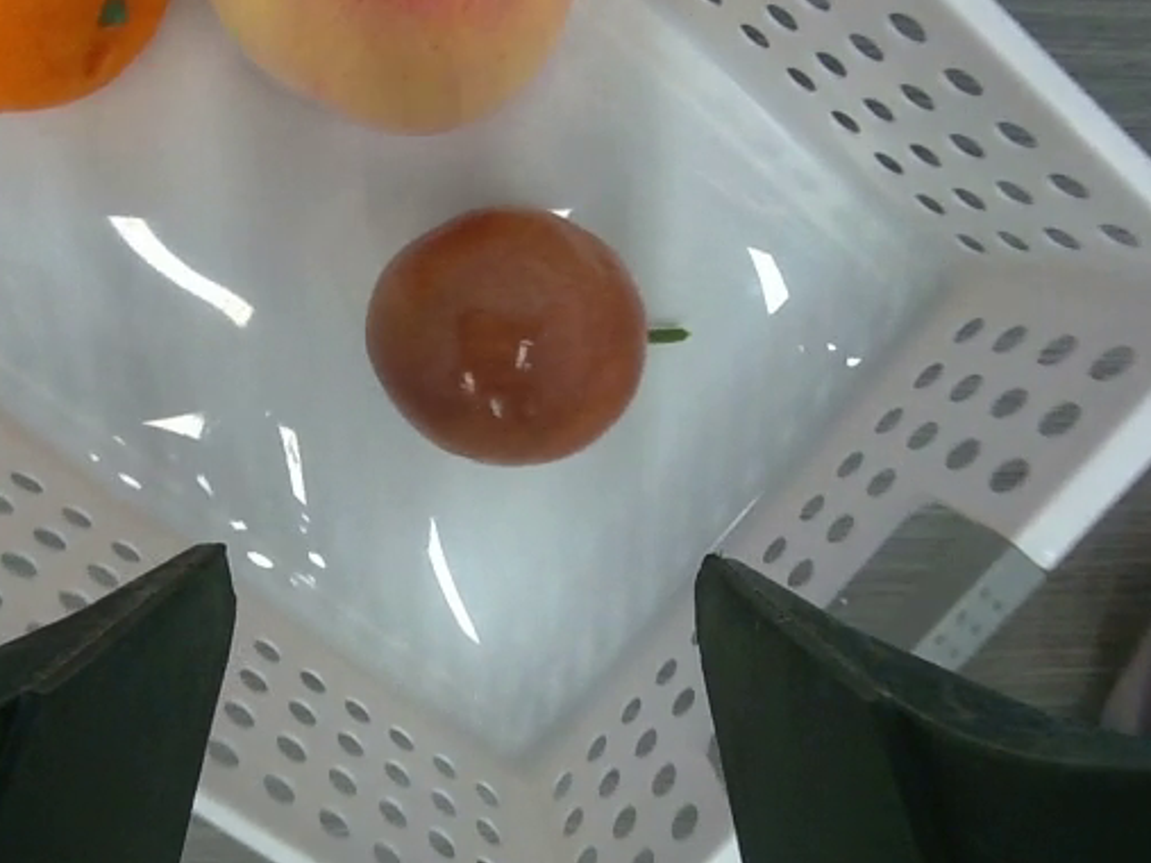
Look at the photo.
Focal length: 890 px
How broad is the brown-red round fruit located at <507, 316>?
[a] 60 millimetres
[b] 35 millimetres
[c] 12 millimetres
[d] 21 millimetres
[a]
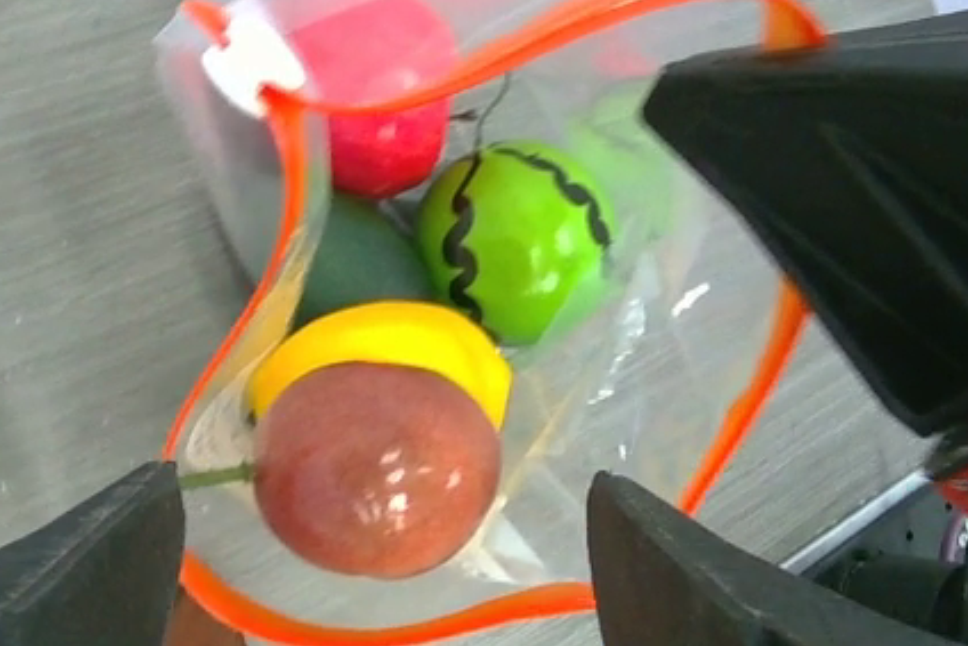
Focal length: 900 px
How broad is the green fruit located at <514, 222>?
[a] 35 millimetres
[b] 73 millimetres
[b]
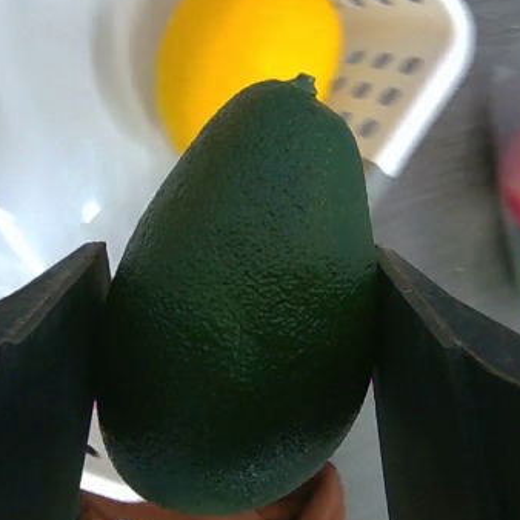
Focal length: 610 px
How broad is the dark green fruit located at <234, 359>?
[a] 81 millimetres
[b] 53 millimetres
[b]
